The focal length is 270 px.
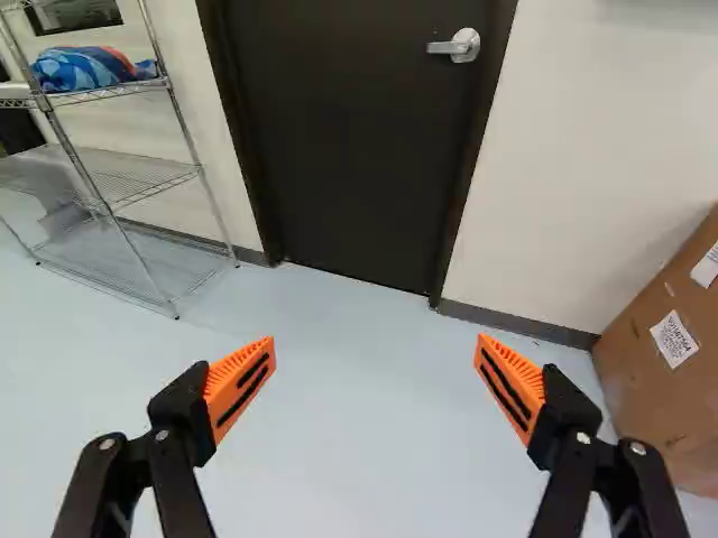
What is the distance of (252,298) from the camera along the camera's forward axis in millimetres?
1351

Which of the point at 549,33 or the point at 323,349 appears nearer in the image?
the point at 549,33

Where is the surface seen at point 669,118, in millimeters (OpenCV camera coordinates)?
(751, -408, 635)

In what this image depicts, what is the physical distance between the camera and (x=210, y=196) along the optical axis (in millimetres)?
1288

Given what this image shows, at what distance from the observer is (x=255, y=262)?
1591 millimetres

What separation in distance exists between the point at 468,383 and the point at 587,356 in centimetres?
54.1

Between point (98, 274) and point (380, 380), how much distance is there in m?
1.636

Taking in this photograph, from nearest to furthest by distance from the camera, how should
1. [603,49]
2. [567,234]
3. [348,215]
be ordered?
[603,49]
[567,234]
[348,215]

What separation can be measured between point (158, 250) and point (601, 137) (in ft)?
6.988

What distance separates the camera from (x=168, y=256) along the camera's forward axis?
159.0 centimetres

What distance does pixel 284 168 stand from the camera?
4.060 ft

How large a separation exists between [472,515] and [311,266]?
1.278 meters

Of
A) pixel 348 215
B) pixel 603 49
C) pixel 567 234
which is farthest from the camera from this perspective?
pixel 348 215

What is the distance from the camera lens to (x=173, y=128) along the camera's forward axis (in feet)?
3.823

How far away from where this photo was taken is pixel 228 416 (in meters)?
0.134

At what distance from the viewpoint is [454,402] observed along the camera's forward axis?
954 millimetres

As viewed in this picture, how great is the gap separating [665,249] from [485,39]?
0.829 m

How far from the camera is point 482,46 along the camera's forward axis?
2.386ft

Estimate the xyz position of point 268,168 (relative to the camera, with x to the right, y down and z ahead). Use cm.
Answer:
(-47.1, -53.3, 126.0)

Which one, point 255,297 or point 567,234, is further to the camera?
point 255,297

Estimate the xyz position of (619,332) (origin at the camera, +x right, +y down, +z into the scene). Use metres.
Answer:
(0.912, 0.184, 0.954)

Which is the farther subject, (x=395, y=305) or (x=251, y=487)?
(x=395, y=305)

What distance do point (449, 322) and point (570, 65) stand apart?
95.2 centimetres
